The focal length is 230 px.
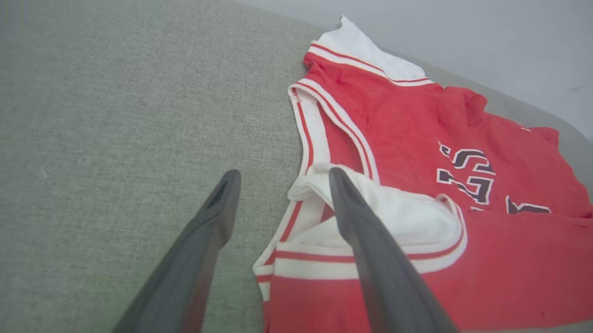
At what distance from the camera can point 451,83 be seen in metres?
0.327

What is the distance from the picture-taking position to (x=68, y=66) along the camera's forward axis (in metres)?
0.157

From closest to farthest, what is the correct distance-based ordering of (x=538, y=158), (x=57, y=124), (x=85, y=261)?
(x=85, y=261) → (x=57, y=124) → (x=538, y=158)

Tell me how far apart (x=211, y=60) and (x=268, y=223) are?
152 millimetres

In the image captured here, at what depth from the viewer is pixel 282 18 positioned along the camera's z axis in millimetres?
290

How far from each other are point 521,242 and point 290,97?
0.239 m

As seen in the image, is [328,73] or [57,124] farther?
[328,73]

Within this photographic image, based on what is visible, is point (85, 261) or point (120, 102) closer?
point (85, 261)

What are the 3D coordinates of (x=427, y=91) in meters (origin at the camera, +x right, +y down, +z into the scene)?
(0.154, -0.079, 0.262)

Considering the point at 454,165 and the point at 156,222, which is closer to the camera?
the point at 156,222

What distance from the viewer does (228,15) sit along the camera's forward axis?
0.830 ft

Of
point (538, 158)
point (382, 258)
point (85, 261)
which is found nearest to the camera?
point (382, 258)

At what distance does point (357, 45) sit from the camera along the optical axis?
261 mm

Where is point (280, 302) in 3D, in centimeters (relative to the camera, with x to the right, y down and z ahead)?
(-0.8, 7.5, 11.7)

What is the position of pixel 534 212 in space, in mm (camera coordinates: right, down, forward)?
(246, 54, 221)

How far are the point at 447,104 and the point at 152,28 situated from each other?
0.309 meters

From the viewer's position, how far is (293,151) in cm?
17.3

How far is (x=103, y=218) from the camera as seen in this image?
0.117m

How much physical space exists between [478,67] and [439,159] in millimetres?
491

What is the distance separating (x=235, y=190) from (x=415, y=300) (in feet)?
0.231

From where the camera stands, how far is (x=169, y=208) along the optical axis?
0.422 ft

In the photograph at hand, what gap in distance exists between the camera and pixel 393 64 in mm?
281

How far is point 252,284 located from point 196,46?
201mm
